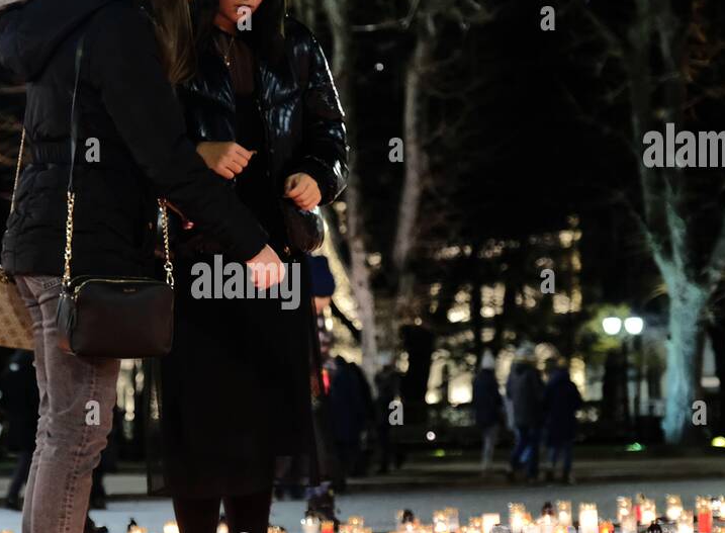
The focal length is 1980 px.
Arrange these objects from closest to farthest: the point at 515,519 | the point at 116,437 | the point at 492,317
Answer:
the point at 515,519
the point at 116,437
the point at 492,317

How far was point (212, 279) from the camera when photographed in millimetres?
6714

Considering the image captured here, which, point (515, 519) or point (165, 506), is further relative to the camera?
point (165, 506)

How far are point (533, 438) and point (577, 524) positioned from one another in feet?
36.4

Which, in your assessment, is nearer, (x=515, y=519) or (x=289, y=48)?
(x=289, y=48)

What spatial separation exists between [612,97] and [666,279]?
3.58m

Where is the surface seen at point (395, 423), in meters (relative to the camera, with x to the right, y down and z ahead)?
(0.45, 2.13, 26.97)

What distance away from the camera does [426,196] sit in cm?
4200

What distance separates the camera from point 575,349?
5096 centimetres

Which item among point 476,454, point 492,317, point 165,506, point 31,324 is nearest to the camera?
point 31,324

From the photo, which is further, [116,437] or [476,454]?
[476,454]

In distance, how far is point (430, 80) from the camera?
107 feet

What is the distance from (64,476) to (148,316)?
1.96 feet

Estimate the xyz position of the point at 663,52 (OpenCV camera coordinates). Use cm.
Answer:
(537, -383, 3599)

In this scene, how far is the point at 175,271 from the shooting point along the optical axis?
265 inches

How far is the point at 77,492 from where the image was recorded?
238 inches

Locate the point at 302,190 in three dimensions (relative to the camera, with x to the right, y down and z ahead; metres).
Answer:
(-0.20, -0.25, 6.68)

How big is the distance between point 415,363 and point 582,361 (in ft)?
17.1

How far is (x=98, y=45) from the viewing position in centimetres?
593

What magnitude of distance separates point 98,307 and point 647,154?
31177 millimetres

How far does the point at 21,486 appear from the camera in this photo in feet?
54.1

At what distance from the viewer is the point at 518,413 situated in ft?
77.4

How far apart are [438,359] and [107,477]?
27066 millimetres
